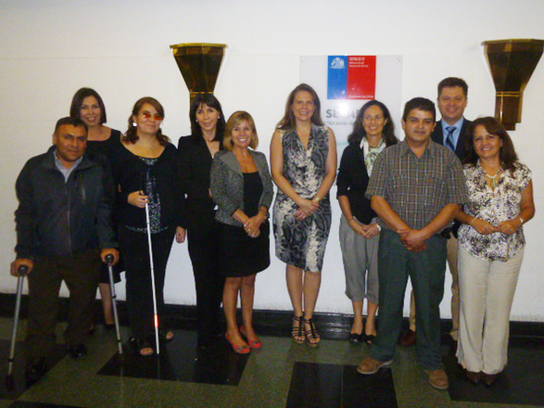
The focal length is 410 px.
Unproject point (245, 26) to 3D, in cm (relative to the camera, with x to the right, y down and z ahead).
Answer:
(-20, -131, 306)

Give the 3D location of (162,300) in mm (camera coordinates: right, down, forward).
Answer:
(-776, 687, 2938)

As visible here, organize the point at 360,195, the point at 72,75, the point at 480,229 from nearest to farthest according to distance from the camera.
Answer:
the point at 480,229 < the point at 360,195 < the point at 72,75

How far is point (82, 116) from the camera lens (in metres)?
2.84

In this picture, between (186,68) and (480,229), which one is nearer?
(480,229)

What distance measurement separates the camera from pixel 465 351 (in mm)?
2474

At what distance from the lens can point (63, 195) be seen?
248 centimetres

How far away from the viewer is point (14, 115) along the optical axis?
339cm

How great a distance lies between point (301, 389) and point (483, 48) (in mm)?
2566

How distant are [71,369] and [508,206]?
2801 mm

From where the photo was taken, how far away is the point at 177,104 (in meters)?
3.22

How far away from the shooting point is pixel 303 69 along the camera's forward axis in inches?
120

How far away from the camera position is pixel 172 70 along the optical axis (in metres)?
3.17

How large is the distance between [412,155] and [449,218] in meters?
0.40

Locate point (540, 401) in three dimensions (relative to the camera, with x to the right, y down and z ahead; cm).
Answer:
(151, 111, 232)

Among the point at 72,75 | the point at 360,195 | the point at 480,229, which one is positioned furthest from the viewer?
the point at 72,75

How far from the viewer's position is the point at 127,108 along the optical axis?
129 inches

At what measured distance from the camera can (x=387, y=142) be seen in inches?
107

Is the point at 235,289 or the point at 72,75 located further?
the point at 72,75

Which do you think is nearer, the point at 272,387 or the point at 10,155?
the point at 272,387

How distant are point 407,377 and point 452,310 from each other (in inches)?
27.6

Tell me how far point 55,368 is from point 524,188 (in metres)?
3.03

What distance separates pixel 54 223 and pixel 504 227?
2586mm
